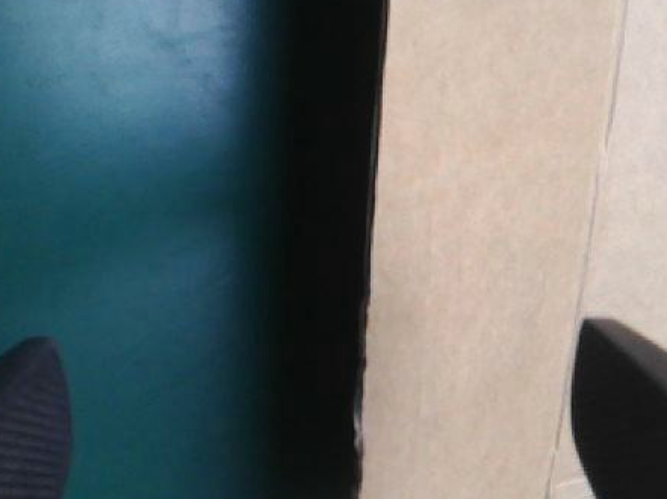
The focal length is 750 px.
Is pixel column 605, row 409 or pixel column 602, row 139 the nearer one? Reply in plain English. The nearer to the camera, of pixel column 605, row 409 and pixel column 602, row 139, is pixel column 605, row 409.
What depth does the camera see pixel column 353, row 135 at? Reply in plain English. Pixel column 353, row 135 has a depth from the camera of 0.174 meters.
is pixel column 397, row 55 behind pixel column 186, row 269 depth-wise no
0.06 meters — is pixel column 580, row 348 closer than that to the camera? no
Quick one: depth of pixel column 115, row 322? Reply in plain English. Measured from the camera, pixel column 115, row 322 is 0.164 meters away.
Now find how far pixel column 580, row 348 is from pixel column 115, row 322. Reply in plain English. A string stretched from pixel column 115, row 322 to pixel column 580, row 348 would measure 0.096 meters.
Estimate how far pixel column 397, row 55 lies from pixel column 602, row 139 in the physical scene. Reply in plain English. Measured in 3D, the distance from pixel column 602, row 139 to pixel column 397, row 55 is 0.098 meters.
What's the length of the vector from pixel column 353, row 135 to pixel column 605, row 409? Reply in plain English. The real-world distance between pixel column 353, row 135 and pixel column 605, row 409 is approximately 0.087 meters.
